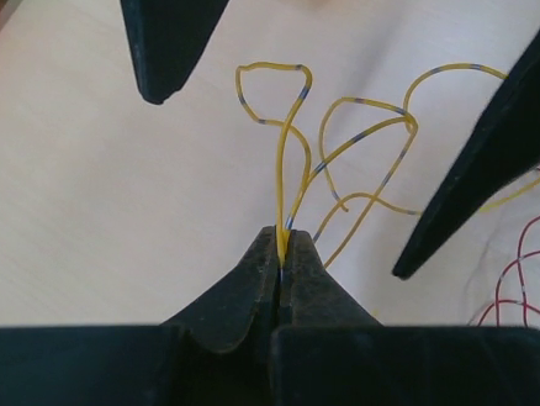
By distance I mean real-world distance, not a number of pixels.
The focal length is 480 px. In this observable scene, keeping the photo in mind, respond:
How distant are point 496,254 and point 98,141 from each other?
272 millimetres

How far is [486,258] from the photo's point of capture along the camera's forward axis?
0.903 feet

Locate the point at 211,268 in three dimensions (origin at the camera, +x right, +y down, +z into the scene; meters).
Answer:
(-0.037, 0.041, 0.312)

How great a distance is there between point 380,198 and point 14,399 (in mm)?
276

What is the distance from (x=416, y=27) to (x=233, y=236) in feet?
0.59

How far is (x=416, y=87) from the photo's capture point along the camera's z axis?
0.30 m

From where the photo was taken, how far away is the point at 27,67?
1.206 ft

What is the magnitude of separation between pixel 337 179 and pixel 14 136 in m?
0.24

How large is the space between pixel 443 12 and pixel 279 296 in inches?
10.78

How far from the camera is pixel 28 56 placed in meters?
0.37

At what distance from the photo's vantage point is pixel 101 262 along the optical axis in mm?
330

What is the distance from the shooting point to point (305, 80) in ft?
1.04

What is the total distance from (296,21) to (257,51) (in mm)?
34

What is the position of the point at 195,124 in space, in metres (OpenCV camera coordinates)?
(-0.050, -0.054, 0.330)

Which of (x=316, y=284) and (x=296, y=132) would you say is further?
(x=296, y=132)

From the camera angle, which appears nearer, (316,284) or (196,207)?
(316,284)

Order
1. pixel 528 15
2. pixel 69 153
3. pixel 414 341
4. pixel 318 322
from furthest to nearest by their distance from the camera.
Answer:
pixel 69 153, pixel 528 15, pixel 318 322, pixel 414 341

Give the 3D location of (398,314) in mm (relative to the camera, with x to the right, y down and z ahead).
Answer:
(76, 65, 282)

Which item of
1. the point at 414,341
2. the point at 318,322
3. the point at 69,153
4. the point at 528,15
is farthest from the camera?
the point at 69,153

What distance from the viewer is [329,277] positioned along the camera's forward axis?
0.336 feet

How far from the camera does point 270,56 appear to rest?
32.5 centimetres

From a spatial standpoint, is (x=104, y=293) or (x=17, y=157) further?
(x=17, y=157)

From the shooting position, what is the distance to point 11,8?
0.38 meters
